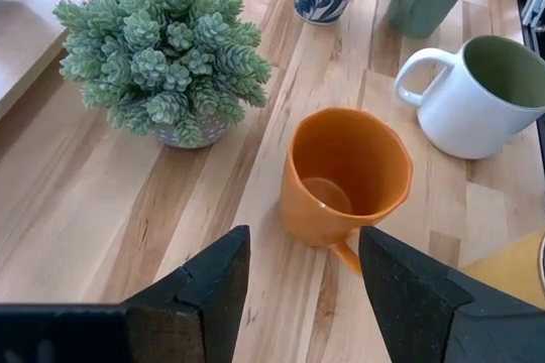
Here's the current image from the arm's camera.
If you scanned the image starting at its left edge, which would you reach last, the handle at 446,58 or the orange mug at 348,165? the handle
If the gripper slid straight sideways into the handle at 446,58, which side of the handle at 446,58, as the camera sees it, would take the hit, right or left? left
